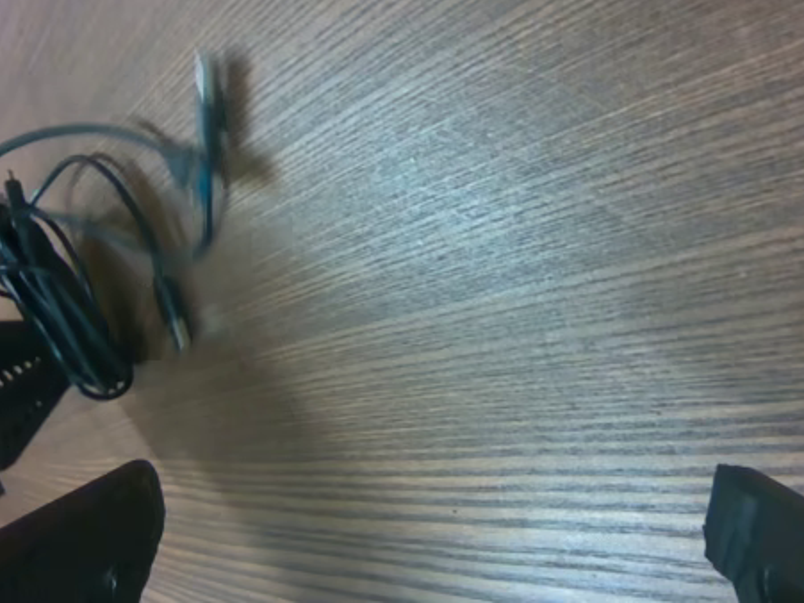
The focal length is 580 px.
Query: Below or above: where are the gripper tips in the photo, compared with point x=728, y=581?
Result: above
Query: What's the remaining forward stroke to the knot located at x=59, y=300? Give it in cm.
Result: 17.3
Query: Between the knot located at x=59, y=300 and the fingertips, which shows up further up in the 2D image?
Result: the knot located at x=59, y=300
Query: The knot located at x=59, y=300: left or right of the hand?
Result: left
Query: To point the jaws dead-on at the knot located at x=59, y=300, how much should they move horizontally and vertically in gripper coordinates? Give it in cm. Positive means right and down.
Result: [-18.5, 5.2]
